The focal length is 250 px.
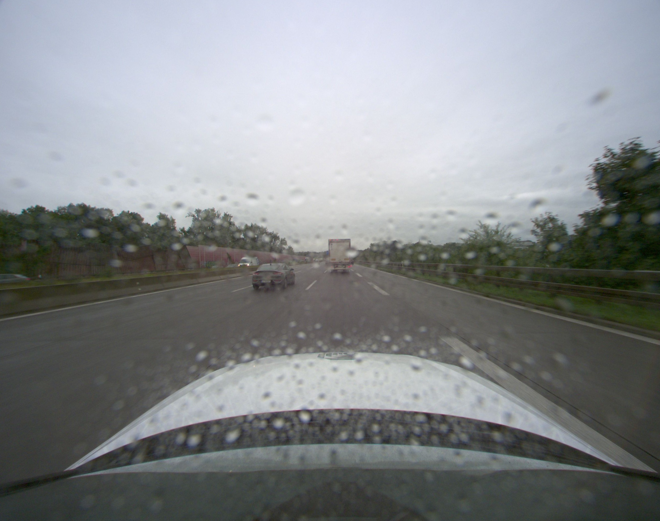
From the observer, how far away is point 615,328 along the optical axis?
522cm

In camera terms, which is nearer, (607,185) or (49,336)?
(49,336)

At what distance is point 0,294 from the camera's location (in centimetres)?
762

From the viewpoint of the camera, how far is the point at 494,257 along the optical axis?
62.1 feet

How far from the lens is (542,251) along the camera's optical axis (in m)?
13.9

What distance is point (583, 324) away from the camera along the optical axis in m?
5.50

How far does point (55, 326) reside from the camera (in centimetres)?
618

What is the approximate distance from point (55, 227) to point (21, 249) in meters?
45.1

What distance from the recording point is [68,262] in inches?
1134

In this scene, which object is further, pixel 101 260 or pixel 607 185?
pixel 101 260

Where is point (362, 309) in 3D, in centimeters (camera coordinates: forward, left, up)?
(763, -87, -154)

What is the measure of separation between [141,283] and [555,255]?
2089 cm

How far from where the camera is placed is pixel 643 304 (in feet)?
16.9

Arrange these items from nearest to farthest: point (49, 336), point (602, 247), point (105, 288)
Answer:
point (49, 336) → point (602, 247) → point (105, 288)

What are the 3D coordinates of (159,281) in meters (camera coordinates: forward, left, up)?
(14.26, 10.15, -1.29)

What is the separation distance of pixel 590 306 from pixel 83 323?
13108 mm

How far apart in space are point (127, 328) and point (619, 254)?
16132 millimetres

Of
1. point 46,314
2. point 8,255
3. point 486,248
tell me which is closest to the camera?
point 46,314

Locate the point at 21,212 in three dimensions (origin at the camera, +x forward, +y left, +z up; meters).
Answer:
(63.83, 80.87, 11.88)

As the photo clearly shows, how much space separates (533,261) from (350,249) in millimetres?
17509

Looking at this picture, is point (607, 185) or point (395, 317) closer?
point (395, 317)

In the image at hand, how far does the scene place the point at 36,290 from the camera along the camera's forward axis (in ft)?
27.8

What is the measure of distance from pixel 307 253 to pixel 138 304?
62.8 ft
